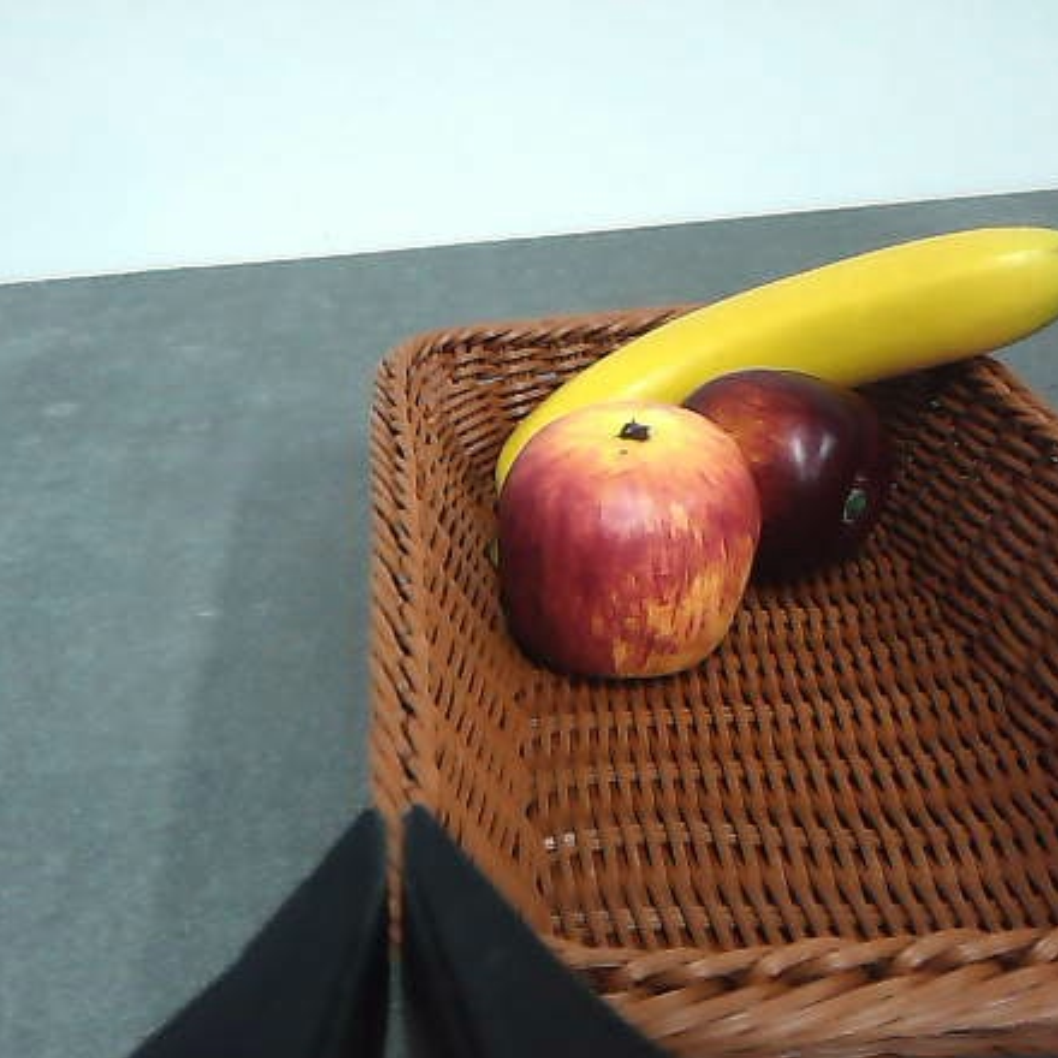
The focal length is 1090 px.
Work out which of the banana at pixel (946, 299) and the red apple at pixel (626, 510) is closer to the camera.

the red apple

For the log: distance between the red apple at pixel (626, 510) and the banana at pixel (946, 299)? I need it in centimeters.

approximately 13.7cm

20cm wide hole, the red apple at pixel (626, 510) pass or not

yes

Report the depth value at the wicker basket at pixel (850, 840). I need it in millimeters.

approximately 258mm

